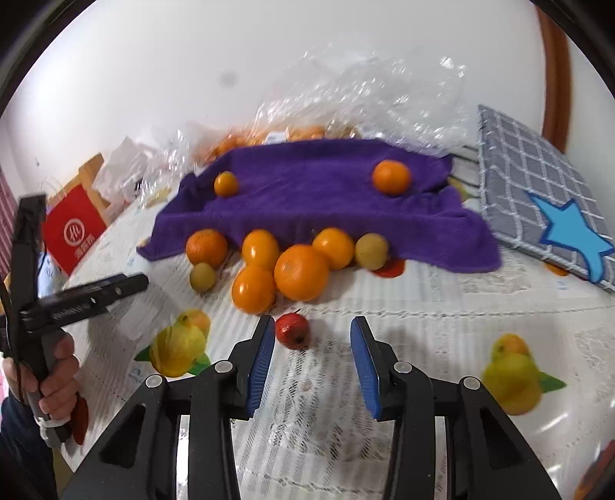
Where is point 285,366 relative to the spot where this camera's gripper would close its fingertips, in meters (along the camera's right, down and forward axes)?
(-0.018, 0.030, 0.012)

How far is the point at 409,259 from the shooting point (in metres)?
0.191

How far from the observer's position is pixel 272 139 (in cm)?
41.5

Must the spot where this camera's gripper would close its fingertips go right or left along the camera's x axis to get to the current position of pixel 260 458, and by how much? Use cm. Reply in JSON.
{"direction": "left", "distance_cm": 3.1}

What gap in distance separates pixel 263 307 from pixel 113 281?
0.470 feet

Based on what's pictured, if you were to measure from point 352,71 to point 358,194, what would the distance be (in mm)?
313

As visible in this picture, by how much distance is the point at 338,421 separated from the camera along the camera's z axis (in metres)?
0.111

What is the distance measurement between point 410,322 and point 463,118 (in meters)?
0.312

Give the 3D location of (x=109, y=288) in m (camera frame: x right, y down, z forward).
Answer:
(-0.170, 0.022, 0.144)

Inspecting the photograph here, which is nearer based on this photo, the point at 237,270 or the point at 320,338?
the point at 320,338

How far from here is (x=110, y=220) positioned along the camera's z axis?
589 millimetres

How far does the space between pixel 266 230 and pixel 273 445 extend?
0.549 feet

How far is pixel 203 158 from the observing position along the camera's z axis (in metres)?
0.414

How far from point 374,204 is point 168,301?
0.229 m

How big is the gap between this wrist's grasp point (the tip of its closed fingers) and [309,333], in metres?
0.030

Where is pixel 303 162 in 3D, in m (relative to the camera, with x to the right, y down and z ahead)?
(-0.014, -0.158, 0.350)

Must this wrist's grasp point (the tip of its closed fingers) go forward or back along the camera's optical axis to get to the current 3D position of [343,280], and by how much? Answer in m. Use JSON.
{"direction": "forward", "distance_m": 0.058}

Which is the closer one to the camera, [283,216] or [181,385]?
[181,385]

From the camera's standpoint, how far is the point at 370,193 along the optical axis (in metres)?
0.247

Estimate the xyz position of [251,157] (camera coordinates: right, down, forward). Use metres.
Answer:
(-0.101, -0.177, 0.363)

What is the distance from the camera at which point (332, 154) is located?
33.7 centimetres

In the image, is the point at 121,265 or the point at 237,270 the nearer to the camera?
the point at 237,270

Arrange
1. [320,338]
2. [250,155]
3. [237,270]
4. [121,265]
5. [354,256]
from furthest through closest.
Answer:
[250,155] > [121,265] > [237,270] > [354,256] > [320,338]

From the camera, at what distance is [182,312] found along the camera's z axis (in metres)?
0.181

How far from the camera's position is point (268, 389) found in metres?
0.131

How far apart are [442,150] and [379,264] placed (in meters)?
0.203

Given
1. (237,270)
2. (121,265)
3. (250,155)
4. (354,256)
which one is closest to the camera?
(354,256)
